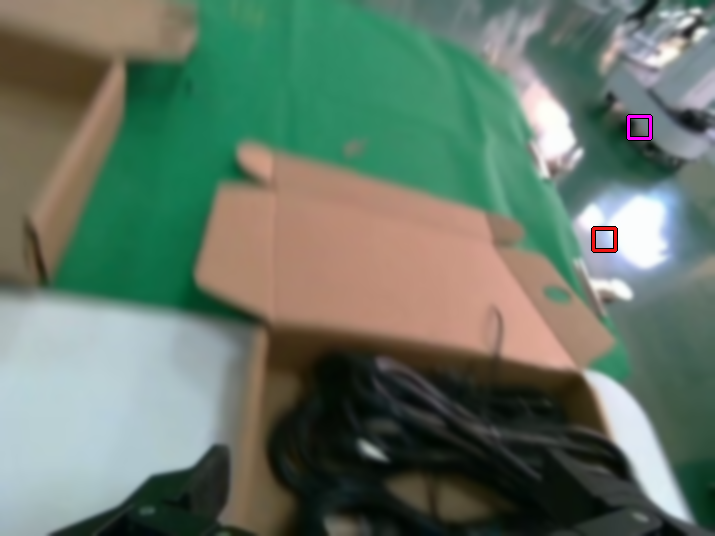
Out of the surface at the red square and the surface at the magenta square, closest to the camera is the surface at the red square.
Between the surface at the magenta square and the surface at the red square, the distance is 1389 mm.
